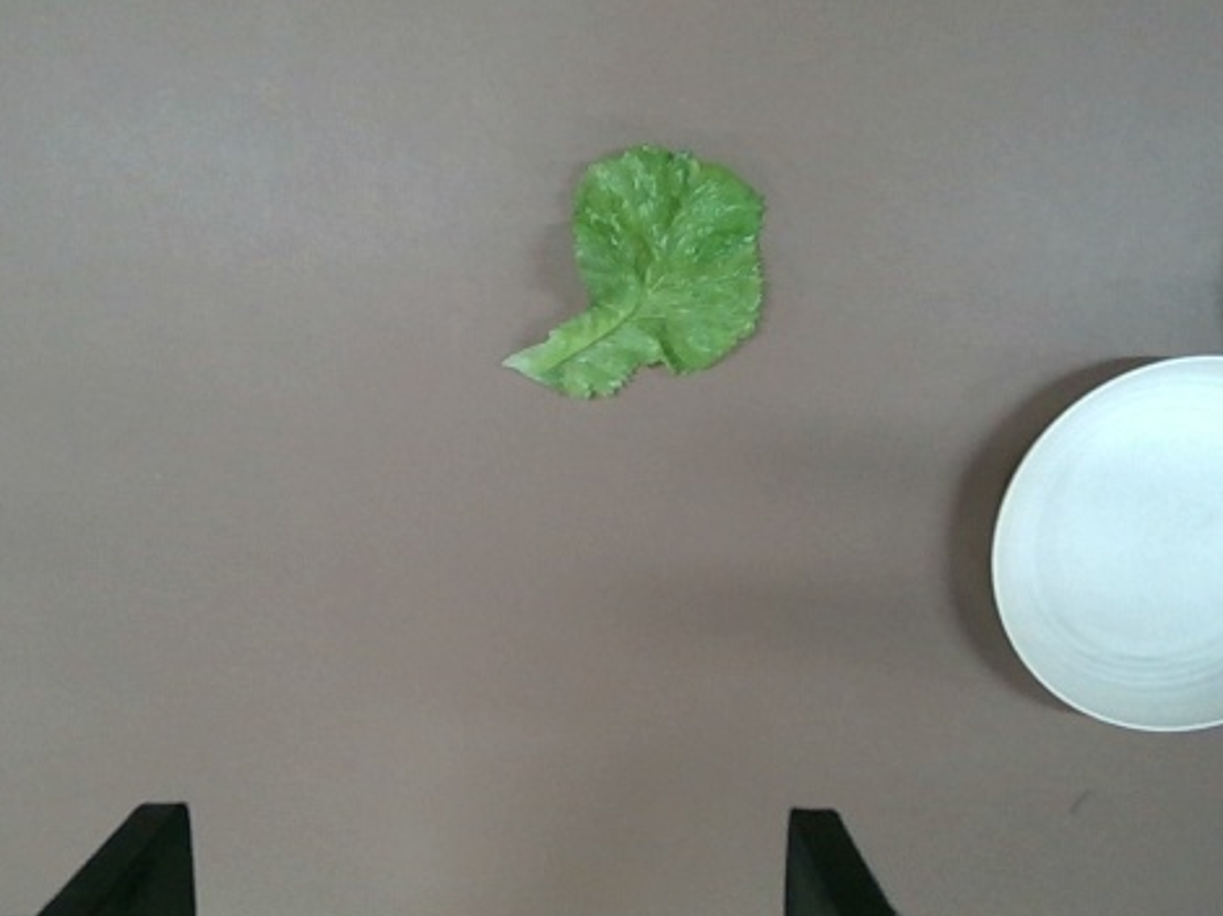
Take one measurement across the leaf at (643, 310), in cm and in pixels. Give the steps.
Actual size ≈ 14.2 cm
Endpoints: (608, 393), (707, 163)
Apparent size = sqrt((707 - 608)^2 + (393 - 163)^2) = 250 px
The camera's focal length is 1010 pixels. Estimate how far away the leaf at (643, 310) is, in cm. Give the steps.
Distance from the camera = focal length * actual size / apparent size = 1010 * 14.2 / 250 = 57.4 cm
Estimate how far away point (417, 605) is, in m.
0.631
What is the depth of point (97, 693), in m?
0.649
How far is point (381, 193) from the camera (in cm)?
58.6
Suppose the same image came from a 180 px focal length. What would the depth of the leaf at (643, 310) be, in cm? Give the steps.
Distance from the camera = focal length * actual size / apparent size = 180 * 14.2 / 250 = 10.2 cm
